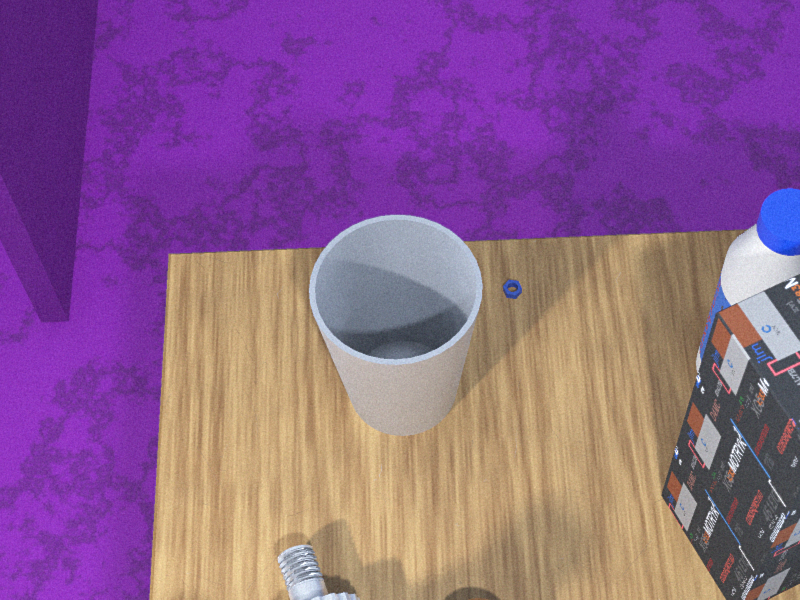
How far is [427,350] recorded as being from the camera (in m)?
0.864

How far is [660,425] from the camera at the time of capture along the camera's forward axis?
84.0 cm

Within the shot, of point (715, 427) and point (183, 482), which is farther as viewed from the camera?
point (183, 482)

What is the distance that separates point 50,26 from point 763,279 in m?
1.359

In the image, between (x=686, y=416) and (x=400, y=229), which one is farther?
(x=400, y=229)

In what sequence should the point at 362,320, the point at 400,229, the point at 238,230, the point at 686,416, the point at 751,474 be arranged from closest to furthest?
the point at 751,474 < the point at 686,416 < the point at 400,229 < the point at 362,320 < the point at 238,230

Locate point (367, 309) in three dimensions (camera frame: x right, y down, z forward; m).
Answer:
(-0.018, 0.005, 0.834)

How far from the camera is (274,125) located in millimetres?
2083

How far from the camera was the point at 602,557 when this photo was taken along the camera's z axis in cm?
80.3

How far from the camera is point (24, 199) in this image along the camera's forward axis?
1.744m

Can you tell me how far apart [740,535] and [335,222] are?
1.315 m

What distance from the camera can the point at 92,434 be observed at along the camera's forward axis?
6.101 ft

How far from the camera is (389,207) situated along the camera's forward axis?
2.010 metres

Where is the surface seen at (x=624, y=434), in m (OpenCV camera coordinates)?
(0.124, 0.074, 0.838)

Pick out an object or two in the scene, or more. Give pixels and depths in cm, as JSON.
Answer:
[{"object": "cup", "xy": [397, 315], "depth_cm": 84.8}, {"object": "bolt", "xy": [306, 575], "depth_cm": 77.0}]

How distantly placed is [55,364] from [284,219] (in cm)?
35.2

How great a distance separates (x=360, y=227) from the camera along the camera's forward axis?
779 mm

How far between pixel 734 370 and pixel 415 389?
185mm
